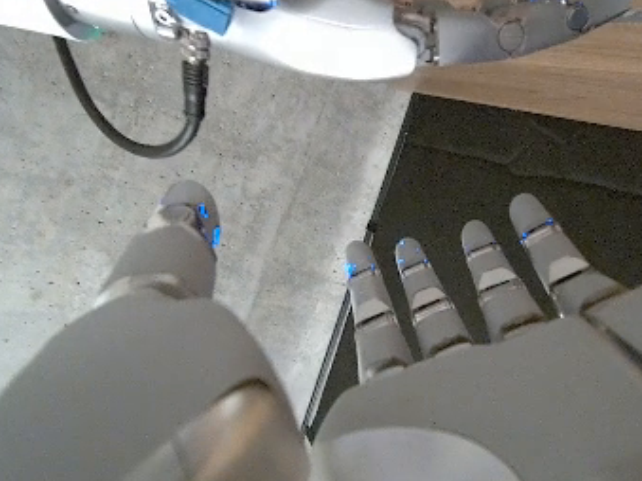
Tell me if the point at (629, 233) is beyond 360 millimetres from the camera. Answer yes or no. yes
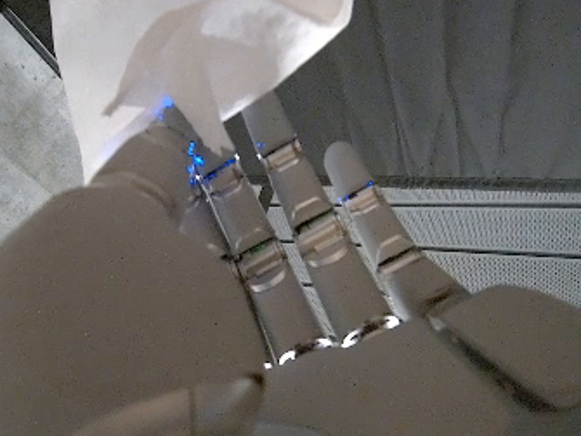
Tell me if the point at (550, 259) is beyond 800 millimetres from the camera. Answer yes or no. yes
